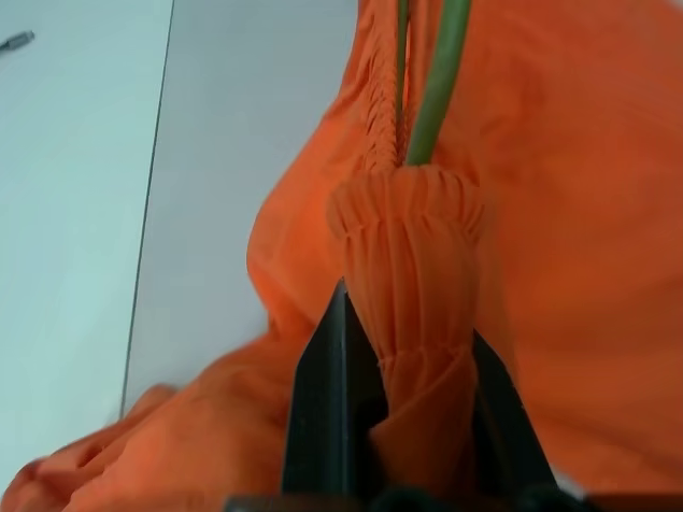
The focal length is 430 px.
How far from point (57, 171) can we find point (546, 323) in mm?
395

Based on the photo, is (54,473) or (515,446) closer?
(515,446)

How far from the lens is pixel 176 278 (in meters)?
0.29

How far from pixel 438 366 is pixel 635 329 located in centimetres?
16.1

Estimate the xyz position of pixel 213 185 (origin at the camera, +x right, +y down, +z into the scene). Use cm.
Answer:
(-9.3, -5.1, 30.6)

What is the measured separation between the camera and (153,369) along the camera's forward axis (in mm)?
268

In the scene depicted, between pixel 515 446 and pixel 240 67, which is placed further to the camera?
pixel 240 67

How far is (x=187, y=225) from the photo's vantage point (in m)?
0.30

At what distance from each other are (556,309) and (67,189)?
14.71 inches

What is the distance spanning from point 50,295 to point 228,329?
6.32 inches

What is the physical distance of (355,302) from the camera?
0.07 m

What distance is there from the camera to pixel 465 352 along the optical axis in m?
0.06

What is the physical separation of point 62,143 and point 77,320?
176mm

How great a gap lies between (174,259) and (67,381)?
0.11 meters

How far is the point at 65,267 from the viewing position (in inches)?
12.66

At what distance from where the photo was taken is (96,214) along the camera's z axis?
0.33m

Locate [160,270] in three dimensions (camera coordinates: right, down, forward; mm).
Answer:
(-126, 10, 293)

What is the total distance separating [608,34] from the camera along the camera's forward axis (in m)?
0.22

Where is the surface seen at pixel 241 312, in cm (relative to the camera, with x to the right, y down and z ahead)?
(-6.2, 3.5, 26.3)

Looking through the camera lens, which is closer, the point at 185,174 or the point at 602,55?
the point at 602,55

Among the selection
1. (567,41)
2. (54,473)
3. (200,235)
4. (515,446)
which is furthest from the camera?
(200,235)

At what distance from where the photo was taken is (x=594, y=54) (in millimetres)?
223

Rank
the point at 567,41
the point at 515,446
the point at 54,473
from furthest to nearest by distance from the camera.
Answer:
1. the point at 567,41
2. the point at 54,473
3. the point at 515,446
